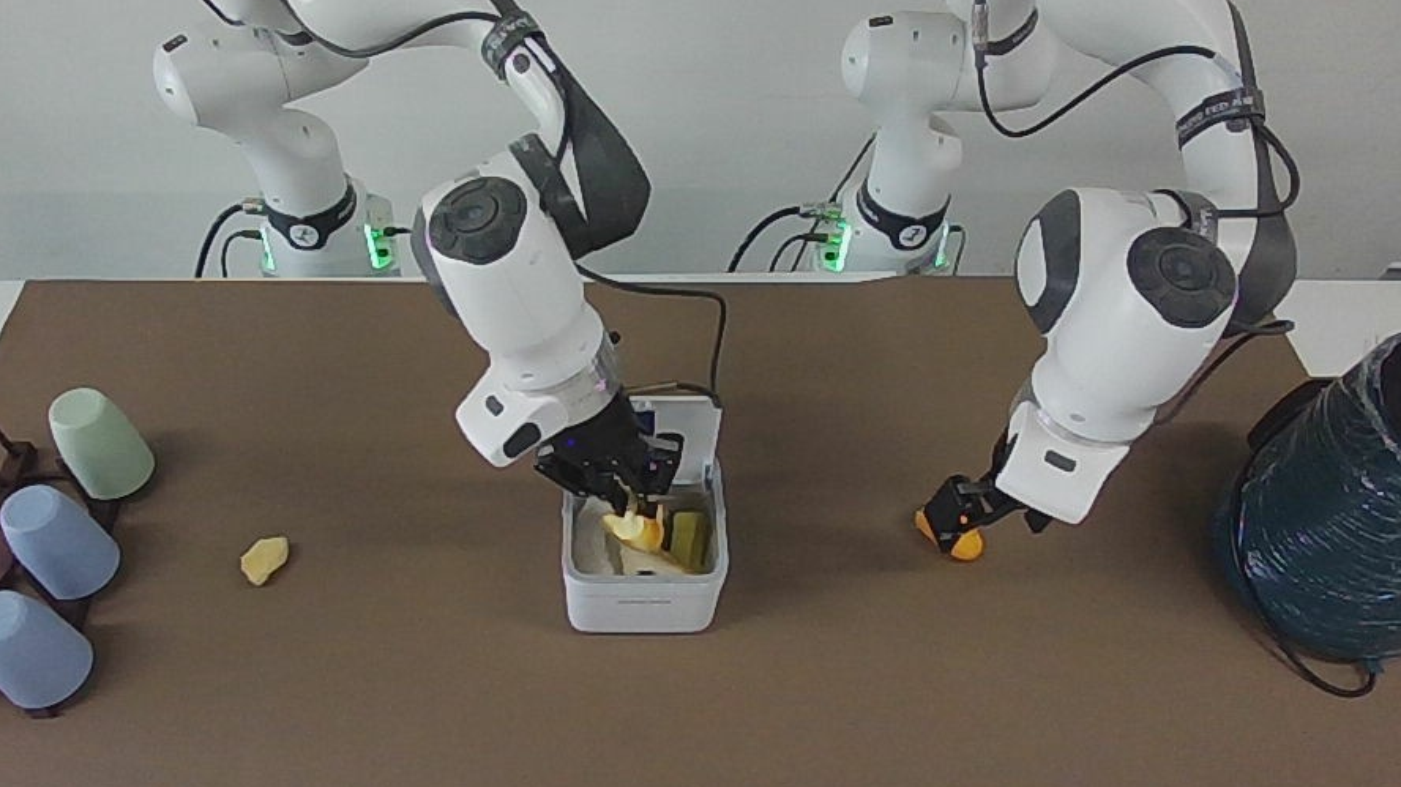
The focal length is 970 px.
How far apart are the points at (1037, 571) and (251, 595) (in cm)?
80.1
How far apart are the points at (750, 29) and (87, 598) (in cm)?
134.9
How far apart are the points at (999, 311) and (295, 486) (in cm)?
87.4
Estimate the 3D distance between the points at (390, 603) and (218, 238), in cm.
74.2
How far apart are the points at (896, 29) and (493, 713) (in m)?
0.880
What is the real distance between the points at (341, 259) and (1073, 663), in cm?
103.0
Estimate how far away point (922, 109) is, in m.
1.158
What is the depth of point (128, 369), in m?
1.139
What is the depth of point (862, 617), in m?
0.971
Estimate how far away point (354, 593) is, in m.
0.974
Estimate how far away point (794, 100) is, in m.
1.765
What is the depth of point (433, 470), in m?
1.064
